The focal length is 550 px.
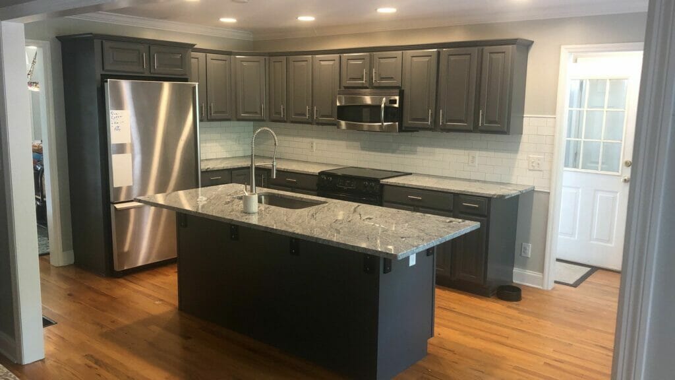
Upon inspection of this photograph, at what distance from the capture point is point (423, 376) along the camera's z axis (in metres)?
3.26

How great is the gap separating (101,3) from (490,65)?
3097mm

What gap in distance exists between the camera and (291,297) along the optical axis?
3.47 m

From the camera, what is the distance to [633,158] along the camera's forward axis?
1.31m

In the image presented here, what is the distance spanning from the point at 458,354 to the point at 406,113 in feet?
7.83

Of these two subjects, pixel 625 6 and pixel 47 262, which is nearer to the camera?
pixel 625 6

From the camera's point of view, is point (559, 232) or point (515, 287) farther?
point (559, 232)

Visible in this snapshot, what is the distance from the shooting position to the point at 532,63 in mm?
4688

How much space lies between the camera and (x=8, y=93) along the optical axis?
3098 millimetres

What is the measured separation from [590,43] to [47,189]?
4870 millimetres

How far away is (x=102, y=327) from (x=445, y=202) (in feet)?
9.24

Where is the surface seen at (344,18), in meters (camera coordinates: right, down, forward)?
(0.07, -1.63, 5.29)

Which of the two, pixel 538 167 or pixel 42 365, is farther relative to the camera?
pixel 538 167

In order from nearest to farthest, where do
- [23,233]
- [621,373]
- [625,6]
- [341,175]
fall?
[621,373]
[23,233]
[625,6]
[341,175]

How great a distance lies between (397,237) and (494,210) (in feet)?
6.00

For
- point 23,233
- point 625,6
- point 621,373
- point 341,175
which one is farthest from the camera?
point 341,175

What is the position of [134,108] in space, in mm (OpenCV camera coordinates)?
(-1776, -713, 4848)

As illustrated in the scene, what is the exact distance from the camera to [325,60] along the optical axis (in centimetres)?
566

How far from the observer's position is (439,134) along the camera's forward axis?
5309mm

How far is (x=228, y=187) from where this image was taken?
4.50 meters

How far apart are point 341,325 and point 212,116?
3.42m

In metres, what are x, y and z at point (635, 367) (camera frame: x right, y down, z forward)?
(0.72, 0.43, 1.35)

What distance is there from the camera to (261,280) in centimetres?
362
